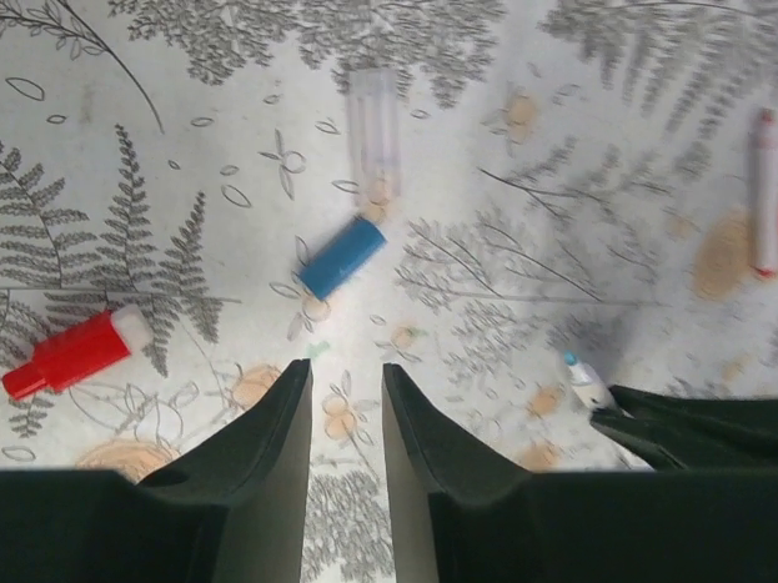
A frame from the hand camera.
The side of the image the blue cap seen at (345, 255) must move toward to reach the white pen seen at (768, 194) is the right.
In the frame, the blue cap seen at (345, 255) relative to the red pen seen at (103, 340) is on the right.
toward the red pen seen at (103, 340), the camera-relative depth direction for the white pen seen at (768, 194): closer
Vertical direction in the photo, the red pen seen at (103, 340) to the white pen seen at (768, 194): up.
